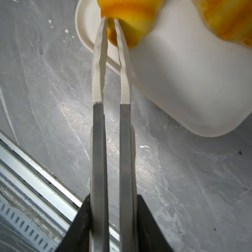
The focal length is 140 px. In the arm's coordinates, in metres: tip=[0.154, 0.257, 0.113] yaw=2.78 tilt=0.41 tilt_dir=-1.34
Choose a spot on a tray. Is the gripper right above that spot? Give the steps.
Tray: at (197, 86)
Going straight down, the gripper lands at: (111, 202)
Offset right in the picture ≈ 0.077 m
Offset up in the picture ≈ 0.078 m
Picture right, in the arm's axes = (cos(yaw), sin(yaw)) = (cos(2.78), sin(2.78)) = (-0.935, 0.354)
Picture up, in the arm's axes = (-sin(yaw), cos(yaw)) = (-0.354, -0.935)
Move = offset right * picture right + offset up * picture up = 0.077 * (-0.935, 0.354) + 0.078 * (-0.354, -0.935) = (-0.100, -0.046) m
Target = tip + move = (0.154, 0.257) + (-0.100, -0.046) = (0.054, 0.211) m
Length of the move = sqrt((-0.100)^2 + (-0.046)^2) = 0.110 m
Lined up (within 0.02 m)? 0.110 >= 0.02, so no
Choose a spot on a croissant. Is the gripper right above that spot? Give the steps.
Croissant: at (129, 11)
Going straight down, the gripper lands at: (111, 202)
Offset right in the picture ≈ 0.003 m
Offset up in the picture ≈ 0.140 m
Picture right, in the arm's axes = (cos(yaw), sin(yaw)) = (cos(2.78), sin(2.78)) = (-0.935, 0.354)
Picture up, in the arm's axes = (-sin(yaw), cos(yaw)) = (-0.354, -0.935)
Move = offset right * picture right + offset up * picture up = 0.003 * (-0.935, 0.354) + 0.140 * (-0.354, -0.935) = (-0.052, -0.130) m
Target = tip + move = (0.154, 0.257) + (-0.052, -0.130) = (0.102, 0.127) m
Length of the move = sqrt((-0.052)^2 + (-0.130)^2) = 0.140 m
Lined up (within 0.02 m)? 0.140 >= 0.02, so no
